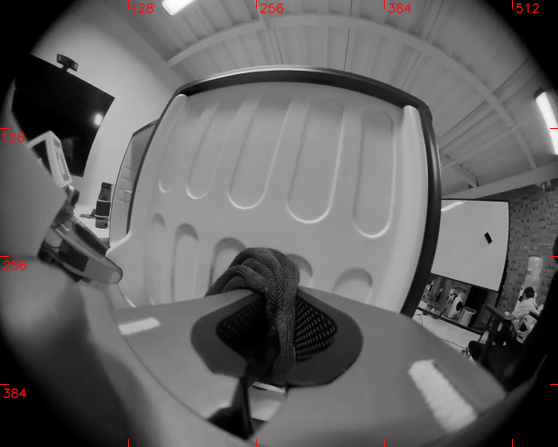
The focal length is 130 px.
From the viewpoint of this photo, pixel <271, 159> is 4.7 inches away.
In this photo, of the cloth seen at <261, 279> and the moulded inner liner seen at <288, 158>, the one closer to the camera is the cloth.
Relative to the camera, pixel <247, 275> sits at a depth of 3.8 inches.
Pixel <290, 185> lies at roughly 4.6 inches from the camera.
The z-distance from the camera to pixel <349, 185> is 4.3 inches.
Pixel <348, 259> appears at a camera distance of 4.2 inches.
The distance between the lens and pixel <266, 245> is 4.6 inches.
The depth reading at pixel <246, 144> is 4.9 inches.
